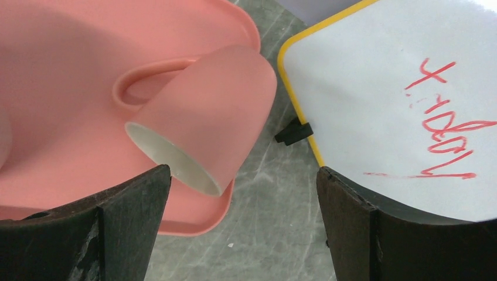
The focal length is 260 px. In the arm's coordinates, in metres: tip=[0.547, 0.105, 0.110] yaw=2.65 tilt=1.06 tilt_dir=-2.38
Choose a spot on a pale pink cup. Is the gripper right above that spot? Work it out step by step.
Pale pink cup: at (194, 128)
Spot straight below the gripper: (233, 170)
Error right in the picture ≈ -0.027 m
Error up in the picture ≈ 0.024 m
Picture right, in the arm's axes = (cos(yaw), sin(yaw)) = (cos(2.65), sin(2.65)) = (-0.882, 0.472)
Picture up, in the arm's axes = (-sin(yaw), cos(yaw)) = (-0.472, -0.882)
Move = error right × picture right + error up × picture up = -0.027 × (-0.882, 0.472) + 0.024 × (-0.472, -0.882) = (0.012, -0.034) m
Target = tip + move = (0.547, 0.105) + (0.012, -0.034) = (0.559, 0.071) m
Length of the move = √(0.012² + (-0.034)²) = 0.036 m
Lined up (within 0.02 m)? 0.036 ≥ 0.02, so no
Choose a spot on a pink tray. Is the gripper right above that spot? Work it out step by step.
Pink tray: at (73, 42)
Spot straight below the gripper: (233, 170)
Error right in the picture ≈ -0.099 m
Error up in the picture ≈ 0.096 m
Picture right, in the arm's axes = (cos(yaw), sin(yaw)) = (cos(2.65), sin(2.65)) = (-0.882, 0.472)
Picture up, in the arm's axes = (-sin(yaw), cos(yaw)) = (-0.472, -0.882)
Move = error right × picture right + error up × picture up = -0.099 × (-0.882, 0.472) + 0.096 × (-0.472, -0.882) = (0.042, -0.131) m
Target = tip + move = (0.547, 0.105) + (0.042, -0.131) = (0.589, -0.026) m
Length of the move = √(0.042² + (-0.131)²) = 0.138 m
Lined up (within 0.02 m)? 0.138 ≥ 0.02, so no
